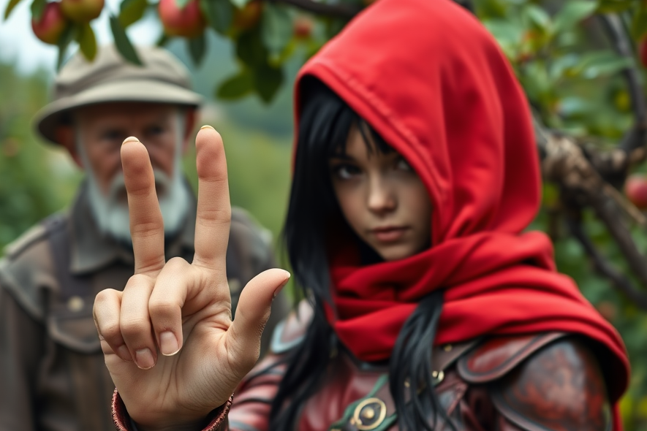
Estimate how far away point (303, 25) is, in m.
2.678
